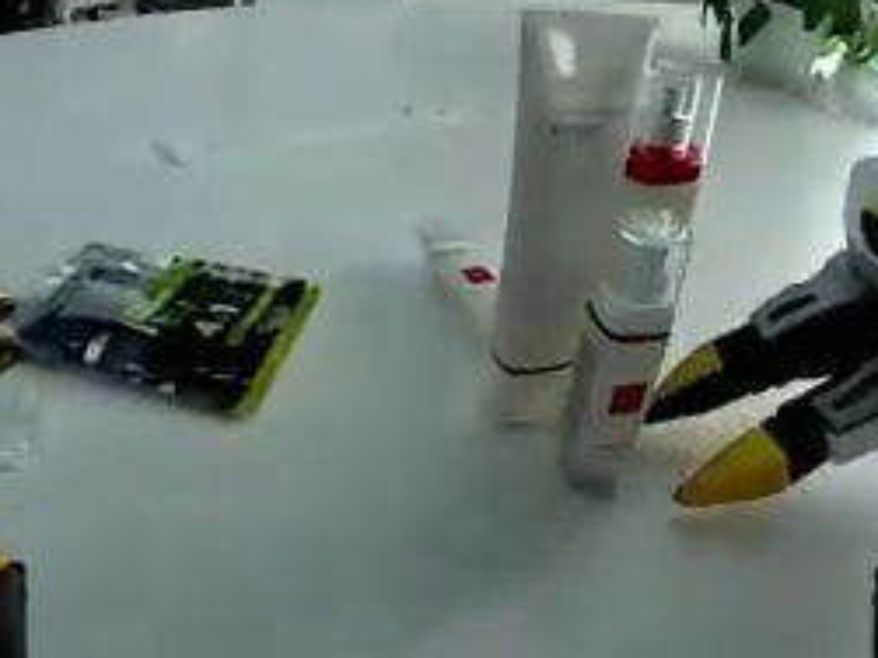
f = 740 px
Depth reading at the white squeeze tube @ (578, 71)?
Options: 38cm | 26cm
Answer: 26cm
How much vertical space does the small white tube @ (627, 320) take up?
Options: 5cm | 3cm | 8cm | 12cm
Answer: 12cm
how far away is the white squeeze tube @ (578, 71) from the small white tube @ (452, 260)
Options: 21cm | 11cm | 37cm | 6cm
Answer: 21cm
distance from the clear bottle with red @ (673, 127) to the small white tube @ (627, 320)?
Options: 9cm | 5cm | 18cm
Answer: 9cm
